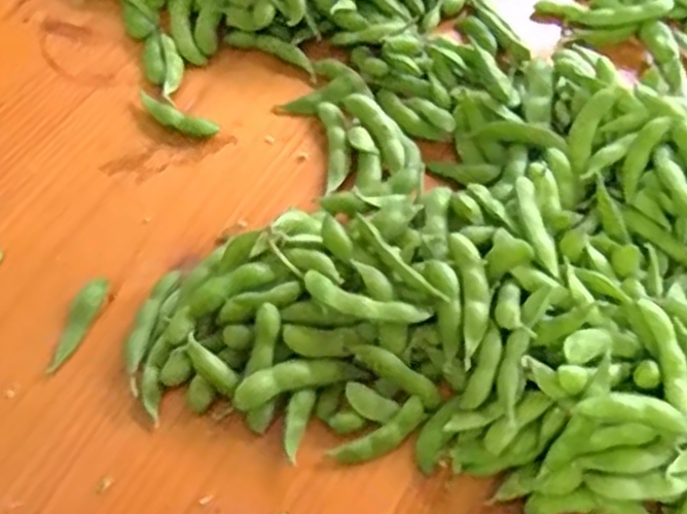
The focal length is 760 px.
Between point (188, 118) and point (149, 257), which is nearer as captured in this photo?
point (149, 257)

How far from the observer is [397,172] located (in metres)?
0.414

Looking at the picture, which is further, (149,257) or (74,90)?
(74,90)

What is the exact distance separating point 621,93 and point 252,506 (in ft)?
0.914

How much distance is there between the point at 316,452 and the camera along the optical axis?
1.132 feet

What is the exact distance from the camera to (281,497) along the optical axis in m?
0.334

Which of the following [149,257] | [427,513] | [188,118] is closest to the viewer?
[427,513]

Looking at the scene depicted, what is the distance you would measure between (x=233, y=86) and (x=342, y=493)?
0.252 meters

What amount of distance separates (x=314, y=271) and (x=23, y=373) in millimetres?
148

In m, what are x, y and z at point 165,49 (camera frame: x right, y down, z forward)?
(-0.110, -0.127, 0.462)

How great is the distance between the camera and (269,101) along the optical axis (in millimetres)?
455

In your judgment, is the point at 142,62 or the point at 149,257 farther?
the point at 142,62

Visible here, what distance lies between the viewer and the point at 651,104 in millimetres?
396

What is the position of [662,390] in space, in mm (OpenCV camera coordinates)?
(136, 57, 326)

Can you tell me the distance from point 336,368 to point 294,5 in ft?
0.756

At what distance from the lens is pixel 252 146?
1.434 feet

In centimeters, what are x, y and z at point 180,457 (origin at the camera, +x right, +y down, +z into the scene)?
(-7.4, 9.1, 34.3)

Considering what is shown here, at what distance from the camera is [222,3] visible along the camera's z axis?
0.472 meters

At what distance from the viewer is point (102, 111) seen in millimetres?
450

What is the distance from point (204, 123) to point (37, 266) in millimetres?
123

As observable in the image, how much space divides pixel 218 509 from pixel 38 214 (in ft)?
0.632

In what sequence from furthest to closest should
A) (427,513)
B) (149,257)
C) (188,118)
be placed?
(188,118) > (149,257) > (427,513)

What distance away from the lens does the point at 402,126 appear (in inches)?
17.22
